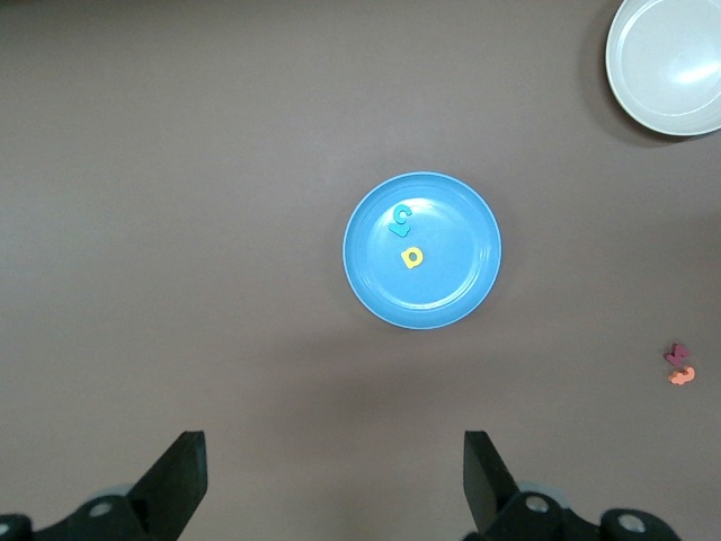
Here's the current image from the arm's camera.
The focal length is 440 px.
Input: In the real world, how wide is the blue plate?
[A] 4.4 centimetres [B] 12.0 centimetres [C] 7.3 centimetres [D] 19.8 centimetres
Output: D
Input: Where along the depth axis is the blue plate, counting from the camera?
[A] 105.0 centimetres [B] 56.4 centimetres [C] 16.3 centimetres [D] 30.3 centimetres
Output: B
